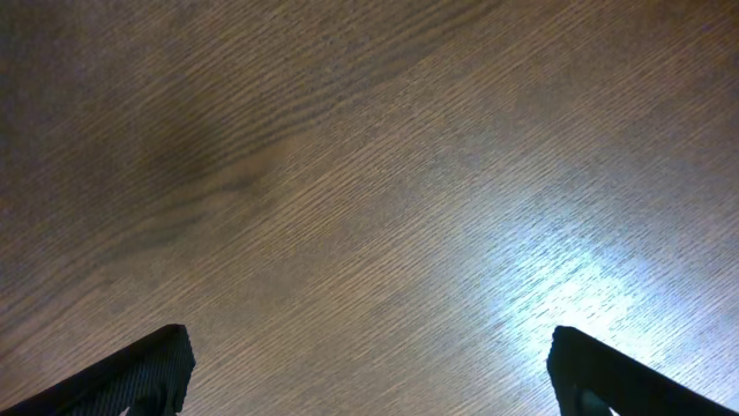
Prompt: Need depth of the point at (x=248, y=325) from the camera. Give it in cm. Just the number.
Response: 21.0

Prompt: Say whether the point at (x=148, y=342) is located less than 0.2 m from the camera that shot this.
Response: Yep.

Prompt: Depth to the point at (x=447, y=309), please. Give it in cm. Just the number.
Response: 21.7

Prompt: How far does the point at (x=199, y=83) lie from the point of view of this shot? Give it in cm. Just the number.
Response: 19.9

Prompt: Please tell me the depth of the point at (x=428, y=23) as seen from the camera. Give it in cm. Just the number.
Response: 20.4

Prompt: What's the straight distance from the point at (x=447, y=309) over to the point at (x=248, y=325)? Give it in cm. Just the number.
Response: 11.3

